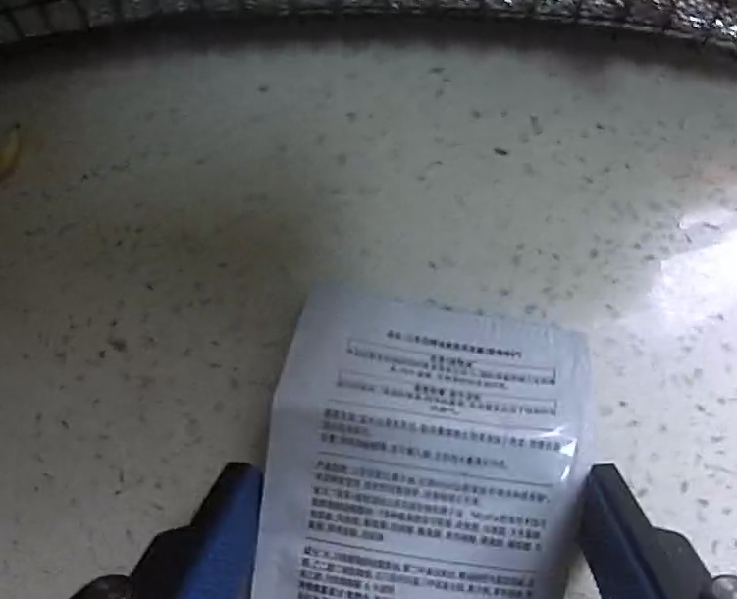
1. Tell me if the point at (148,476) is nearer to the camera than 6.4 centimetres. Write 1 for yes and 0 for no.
0
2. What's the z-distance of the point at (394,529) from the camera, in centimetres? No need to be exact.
The camera sees the point at (394,529) at a depth of 11 centimetres.
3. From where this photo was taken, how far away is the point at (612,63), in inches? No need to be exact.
The estimated depth of the point at (612,63) from the camera is 7 inches.
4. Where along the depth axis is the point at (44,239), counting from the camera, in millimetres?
The estimated depth of the point at (44,239) from the camera is 156 millimetres.
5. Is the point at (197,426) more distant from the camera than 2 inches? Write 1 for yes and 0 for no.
1
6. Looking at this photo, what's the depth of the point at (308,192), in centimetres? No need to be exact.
The point at (308,192) lies at roughly 15 centimetres from the camera.
